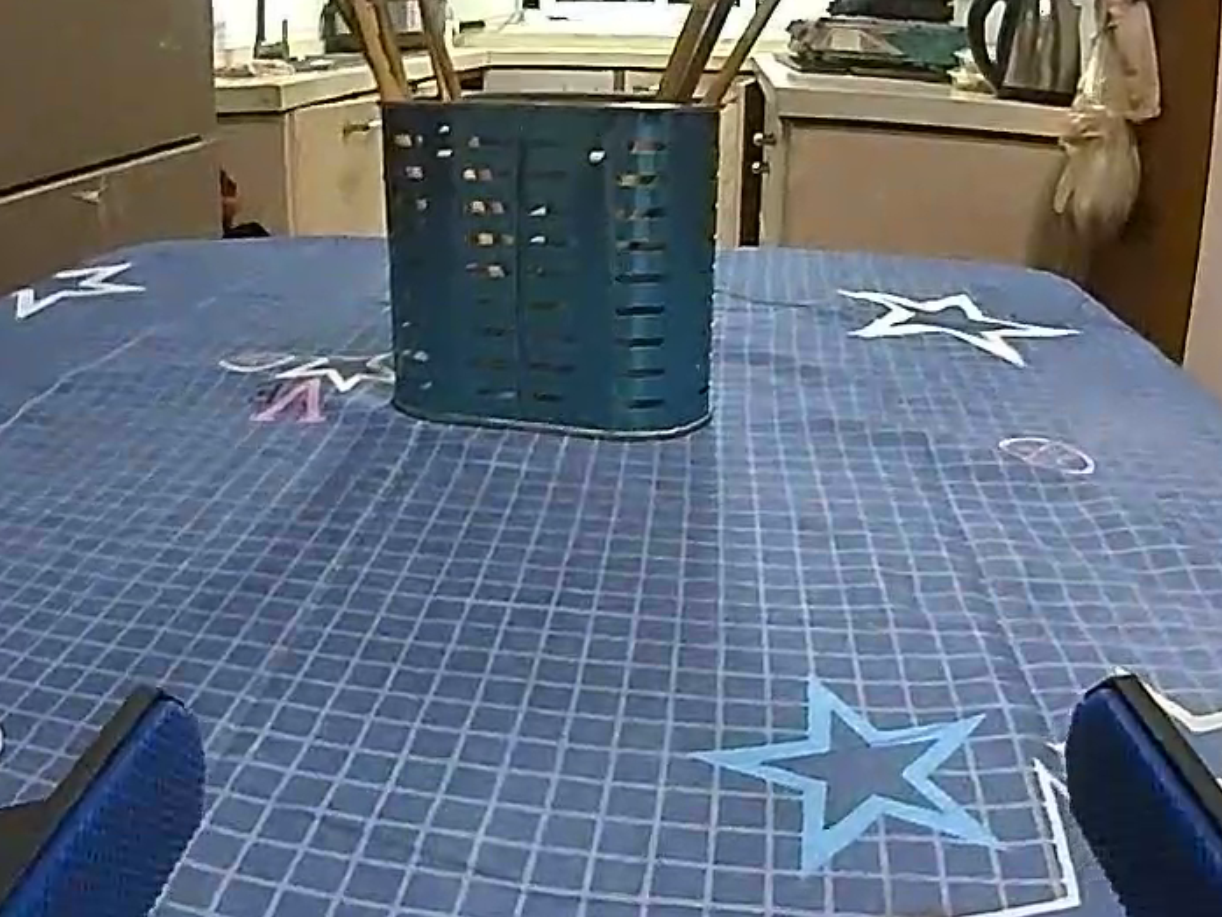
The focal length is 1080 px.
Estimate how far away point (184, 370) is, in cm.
54.5
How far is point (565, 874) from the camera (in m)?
0.220
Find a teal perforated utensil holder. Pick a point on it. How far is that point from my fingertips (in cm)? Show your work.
Where the fingertips would meet: at (636, 673), depth ≈ 12.9 cm
Teal perforated utensil holder: at (551, 269), depth ≈ 45.2 cm
Ahead = object depth − fingertip depth = 45.2 − 12.9 = 32.3 cm
Right of the fingertips ≈ -3.3 cm
Down from the fingertips ≈ -8.1 cm
Total distance = √(ahead² + right² + down²) = √(32.3² + (-3.3)² + (-8.1)²) = 33.5 cm
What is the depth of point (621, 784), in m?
0.251
